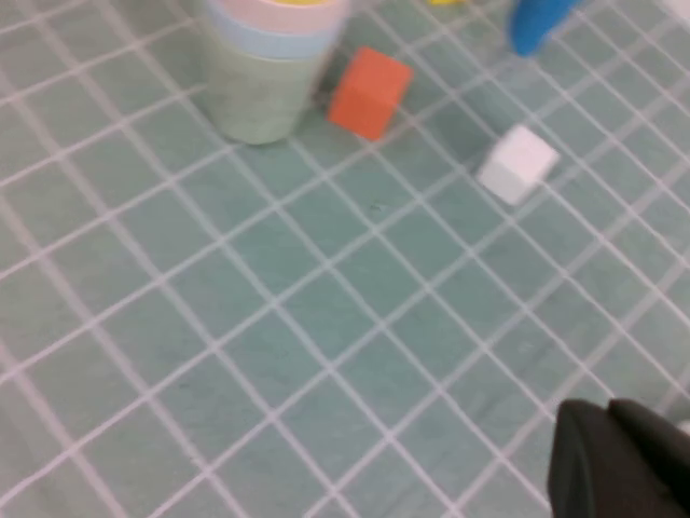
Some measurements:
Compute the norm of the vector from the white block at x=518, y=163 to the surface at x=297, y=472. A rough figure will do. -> Close to 23 cm.
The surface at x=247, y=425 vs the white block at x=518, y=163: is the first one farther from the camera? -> No
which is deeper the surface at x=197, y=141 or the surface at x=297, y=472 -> The surface at x=197, y=141 is further.
